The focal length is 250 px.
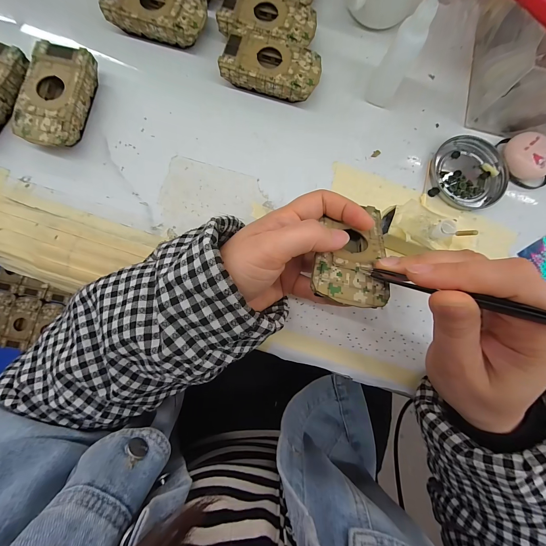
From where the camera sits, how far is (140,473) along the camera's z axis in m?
0.178

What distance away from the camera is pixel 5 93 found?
0.758ft

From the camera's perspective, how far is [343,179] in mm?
258

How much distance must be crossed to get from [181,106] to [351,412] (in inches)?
18.31

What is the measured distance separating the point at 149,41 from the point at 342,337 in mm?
367

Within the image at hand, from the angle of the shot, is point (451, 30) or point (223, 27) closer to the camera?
point (223, 27)

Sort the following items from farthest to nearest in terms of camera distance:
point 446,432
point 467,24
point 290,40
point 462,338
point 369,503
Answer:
point 467,24
point 290,40
point 369,503
point 446,432
point 462,338

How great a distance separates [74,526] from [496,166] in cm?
45.0

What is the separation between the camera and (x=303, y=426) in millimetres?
326

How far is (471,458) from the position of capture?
0.164 m

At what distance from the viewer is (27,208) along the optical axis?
23.4 cm

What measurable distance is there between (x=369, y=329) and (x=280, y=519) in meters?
0.165

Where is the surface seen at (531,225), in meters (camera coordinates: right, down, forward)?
(0.273, -0.050, 0.263)

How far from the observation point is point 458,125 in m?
0.272

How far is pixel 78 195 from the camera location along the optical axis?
0.242m

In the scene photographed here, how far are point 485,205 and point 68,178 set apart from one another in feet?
1.397

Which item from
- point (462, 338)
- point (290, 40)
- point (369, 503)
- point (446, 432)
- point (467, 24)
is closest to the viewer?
point (462, 338)

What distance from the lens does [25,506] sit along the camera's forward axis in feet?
0.493

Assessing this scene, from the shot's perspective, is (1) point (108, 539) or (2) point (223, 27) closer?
(1) point (108, 539)

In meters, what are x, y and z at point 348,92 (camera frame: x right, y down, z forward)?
(0.083, -0.199, 0.274)

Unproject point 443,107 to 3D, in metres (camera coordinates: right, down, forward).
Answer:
(0.191, -0.184, 0.278)

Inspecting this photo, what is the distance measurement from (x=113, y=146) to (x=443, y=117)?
35.2cm

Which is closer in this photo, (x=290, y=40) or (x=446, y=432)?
(x=446, y=432)
